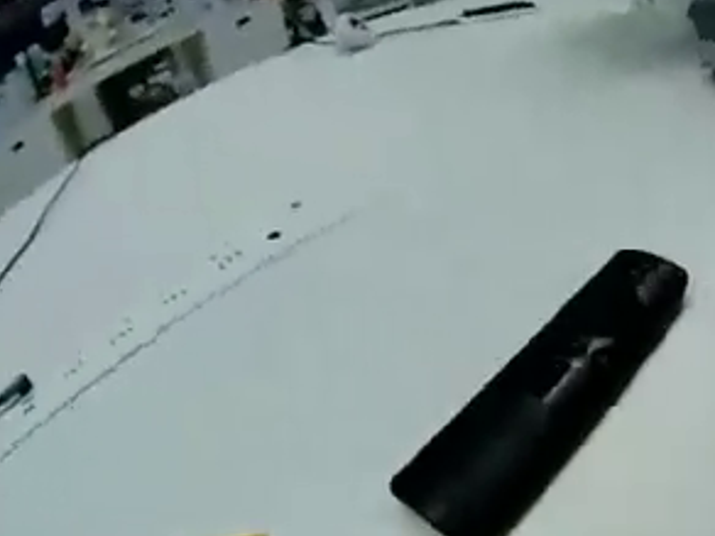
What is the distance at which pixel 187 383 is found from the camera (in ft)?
0.84

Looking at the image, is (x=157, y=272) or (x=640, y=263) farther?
(x=157, y=272)

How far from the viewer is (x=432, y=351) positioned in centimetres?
22.2

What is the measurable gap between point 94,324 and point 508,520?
301 mm

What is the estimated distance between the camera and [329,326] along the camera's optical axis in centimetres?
25.4

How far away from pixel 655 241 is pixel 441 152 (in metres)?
0.17

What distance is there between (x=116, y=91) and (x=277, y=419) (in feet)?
9.82

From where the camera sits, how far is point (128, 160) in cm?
60.1

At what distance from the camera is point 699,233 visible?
22.6 centimetres

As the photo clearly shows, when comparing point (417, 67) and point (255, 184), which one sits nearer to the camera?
point (255, 184)

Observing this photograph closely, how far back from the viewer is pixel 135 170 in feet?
1.83

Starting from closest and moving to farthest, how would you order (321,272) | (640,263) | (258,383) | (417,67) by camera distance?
(640,263)
(258,383)
(321,272)
(417,67)

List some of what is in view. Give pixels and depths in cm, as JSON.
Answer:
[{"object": "black remote control", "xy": [547, 397], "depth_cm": 16.9}]

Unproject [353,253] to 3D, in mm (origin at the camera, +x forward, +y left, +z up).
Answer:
(296, 2, 8)

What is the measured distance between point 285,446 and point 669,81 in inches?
16.93

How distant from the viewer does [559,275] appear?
0.768 feet

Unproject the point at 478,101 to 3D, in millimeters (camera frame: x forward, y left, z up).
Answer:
(430, -100, 147)

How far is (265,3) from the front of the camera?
6.873 ft
